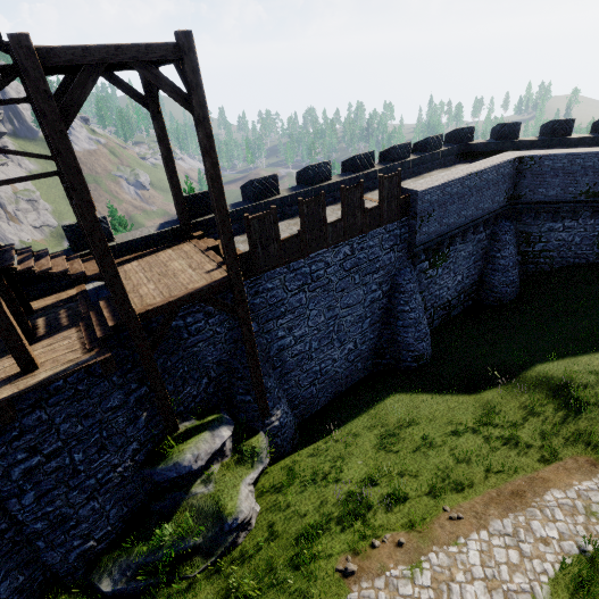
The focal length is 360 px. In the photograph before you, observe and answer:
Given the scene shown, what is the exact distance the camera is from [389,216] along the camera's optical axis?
596 inches

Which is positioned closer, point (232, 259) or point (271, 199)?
point (232, 259)

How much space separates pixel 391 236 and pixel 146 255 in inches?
392

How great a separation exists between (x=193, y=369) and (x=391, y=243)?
31.8ft

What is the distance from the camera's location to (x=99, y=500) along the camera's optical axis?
34.7ft

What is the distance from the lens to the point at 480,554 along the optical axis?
978 cm

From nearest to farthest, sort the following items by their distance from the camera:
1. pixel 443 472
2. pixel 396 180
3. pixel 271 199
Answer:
pixel 443 472 → pixel 396 180 → pixel 271 199

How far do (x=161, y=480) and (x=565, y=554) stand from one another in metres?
11.0

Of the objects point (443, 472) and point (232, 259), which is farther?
point (443, 472)

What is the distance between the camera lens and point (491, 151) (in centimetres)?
2191

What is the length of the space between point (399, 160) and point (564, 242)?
441 inches

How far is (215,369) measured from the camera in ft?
43.5

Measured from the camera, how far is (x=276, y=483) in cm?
1337

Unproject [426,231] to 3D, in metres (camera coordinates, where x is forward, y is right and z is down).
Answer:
(16.33, 5.89, -3.19)

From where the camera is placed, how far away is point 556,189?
18.9 m

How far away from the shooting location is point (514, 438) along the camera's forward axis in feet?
44.5

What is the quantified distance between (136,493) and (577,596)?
11580 mm

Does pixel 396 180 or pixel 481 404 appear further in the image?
pixel 481 404

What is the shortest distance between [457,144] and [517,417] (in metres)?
16.2

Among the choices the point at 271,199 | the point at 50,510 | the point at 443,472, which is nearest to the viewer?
the point at 50,510

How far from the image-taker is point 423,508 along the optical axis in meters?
11.6

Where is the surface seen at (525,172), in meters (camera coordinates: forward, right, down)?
(18.67, 12.25, -6.92)

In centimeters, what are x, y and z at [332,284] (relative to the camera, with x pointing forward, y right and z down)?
(1490, 138, -66)
